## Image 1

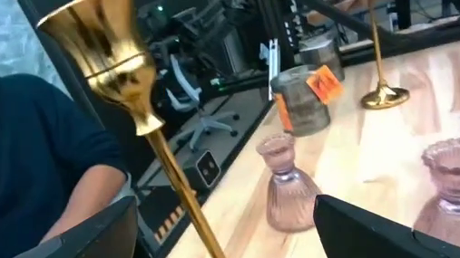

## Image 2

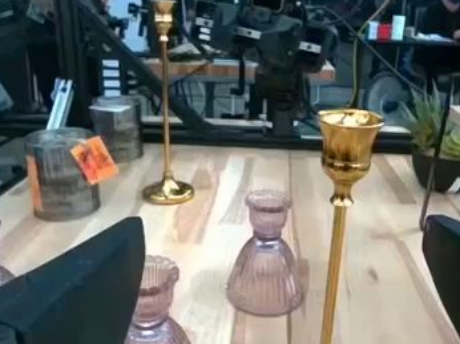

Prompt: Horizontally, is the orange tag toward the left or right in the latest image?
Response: Left.

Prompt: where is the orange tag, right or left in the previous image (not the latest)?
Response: Right.

